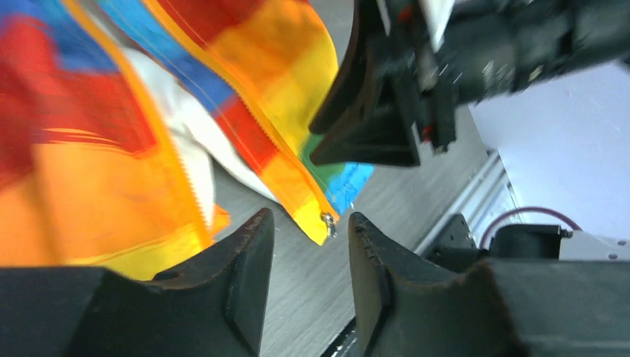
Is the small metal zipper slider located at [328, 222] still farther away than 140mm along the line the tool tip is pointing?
no

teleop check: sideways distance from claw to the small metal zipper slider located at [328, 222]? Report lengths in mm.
right: 16

